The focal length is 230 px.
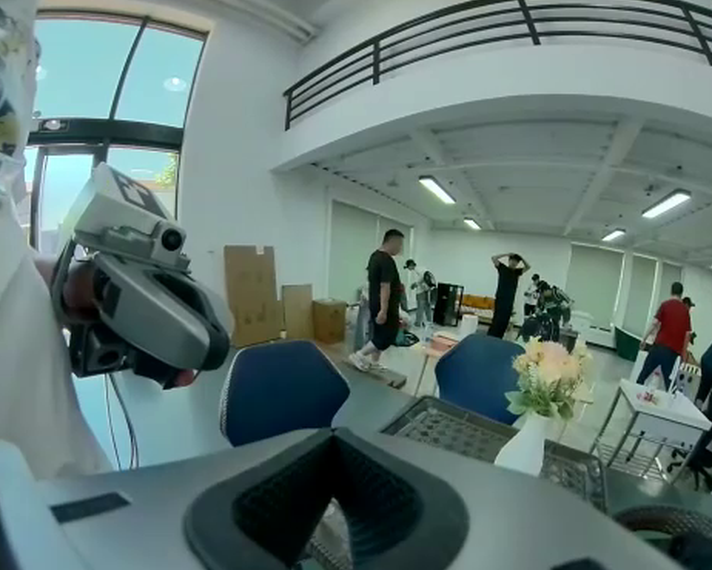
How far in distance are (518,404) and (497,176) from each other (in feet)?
12.867

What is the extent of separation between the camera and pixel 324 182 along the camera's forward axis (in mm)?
3874

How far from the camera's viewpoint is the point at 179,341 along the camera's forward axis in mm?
95

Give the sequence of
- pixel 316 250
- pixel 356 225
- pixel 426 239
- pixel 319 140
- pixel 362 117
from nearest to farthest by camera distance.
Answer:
pixel 362 117 → pixel 319 140 → pixel 316 250 → pixel 356 225 → pixel 426 239

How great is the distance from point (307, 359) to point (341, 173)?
387.9cm

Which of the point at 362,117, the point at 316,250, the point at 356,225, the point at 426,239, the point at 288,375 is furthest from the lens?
the point at 426,239

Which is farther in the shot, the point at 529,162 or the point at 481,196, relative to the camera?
the point at 481,196

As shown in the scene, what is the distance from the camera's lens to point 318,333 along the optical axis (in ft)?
12.797

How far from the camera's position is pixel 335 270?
438.6 centimetres

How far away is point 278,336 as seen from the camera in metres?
3.211

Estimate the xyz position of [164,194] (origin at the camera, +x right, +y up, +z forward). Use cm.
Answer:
(-231.4, 119.4, 229.5)

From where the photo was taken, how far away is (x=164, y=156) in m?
2.190

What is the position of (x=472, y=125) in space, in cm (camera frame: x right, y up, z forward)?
(121.5, 169.1, 212.3)

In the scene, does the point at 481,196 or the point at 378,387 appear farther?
the point at 481,196

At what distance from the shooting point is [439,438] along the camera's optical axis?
1.821 ft

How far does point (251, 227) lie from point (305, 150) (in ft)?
4.022

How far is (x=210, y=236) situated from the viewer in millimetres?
2583

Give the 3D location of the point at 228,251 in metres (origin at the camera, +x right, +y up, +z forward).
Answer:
(-1.501, 0.427, 2.556)

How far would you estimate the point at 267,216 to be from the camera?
10.359 ft

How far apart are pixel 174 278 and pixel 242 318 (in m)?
2.943

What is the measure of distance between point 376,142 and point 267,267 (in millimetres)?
2146

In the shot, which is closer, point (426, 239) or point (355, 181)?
point (355, 181)

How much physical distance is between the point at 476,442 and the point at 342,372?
2035 mm
